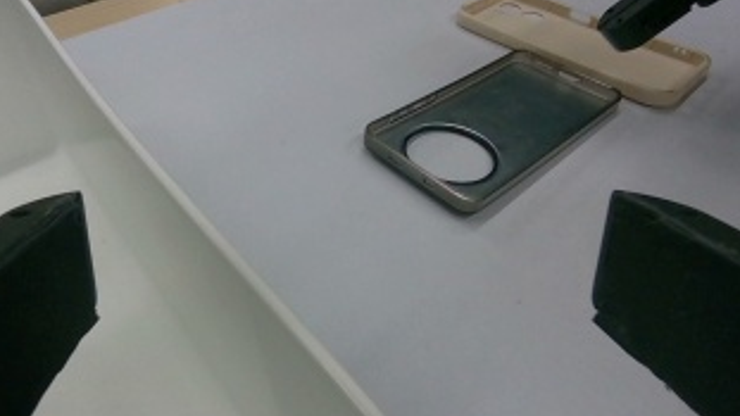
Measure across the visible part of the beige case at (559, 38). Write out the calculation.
True size ≈ 17.2 cm
Opposite edges: (463, 5), (695, 86)
Size in the image = √((695 - 463)² + (86 - 5)²) = 246 px
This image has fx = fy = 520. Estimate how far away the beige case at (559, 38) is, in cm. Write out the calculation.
Distance from the camera = focal length × true size / size in the image = 520 × 17.2 / 246 = 36.4 cm
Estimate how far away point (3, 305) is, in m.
0.07
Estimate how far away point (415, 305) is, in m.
0.23
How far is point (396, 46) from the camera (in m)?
0.40
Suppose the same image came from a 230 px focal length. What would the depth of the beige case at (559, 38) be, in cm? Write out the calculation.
Distance from the camera = focal length × true size / size in the image = 230 × 17.2 / 246 = 16.1 cm
